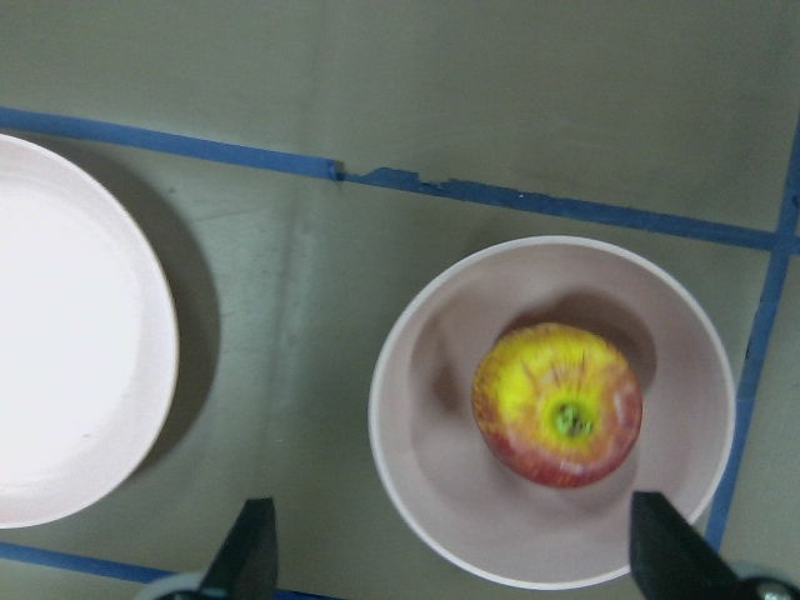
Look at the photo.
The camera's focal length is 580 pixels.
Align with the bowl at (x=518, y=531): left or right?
Right, as far as I can tell.
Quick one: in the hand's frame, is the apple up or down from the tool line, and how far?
Offset is 1.1 centimeters up.
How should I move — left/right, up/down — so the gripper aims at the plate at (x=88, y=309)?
Roughly 17.8 centimeters to the left and 3.8 centimeters up.
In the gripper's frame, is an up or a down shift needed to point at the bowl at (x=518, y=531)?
For pointing at the bowl at (x=518, y=531), the required vertical shift in the gripper frame is down.
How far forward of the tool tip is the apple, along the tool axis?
I'd say 8.2 centimeters.
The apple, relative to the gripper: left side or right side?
That's right.
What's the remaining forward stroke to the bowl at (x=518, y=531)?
About 11.0 centimeters.
